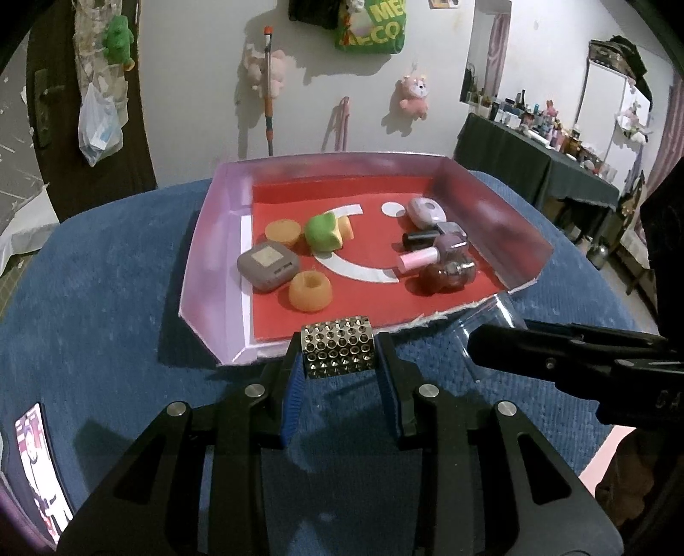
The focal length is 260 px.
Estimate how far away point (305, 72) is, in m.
1.002
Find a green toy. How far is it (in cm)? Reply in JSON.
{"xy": [326, 230], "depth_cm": 25.2}
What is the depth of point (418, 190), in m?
0.366
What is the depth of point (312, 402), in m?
0.163
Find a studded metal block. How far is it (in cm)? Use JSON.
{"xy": [340, 346], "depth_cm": 10.5}
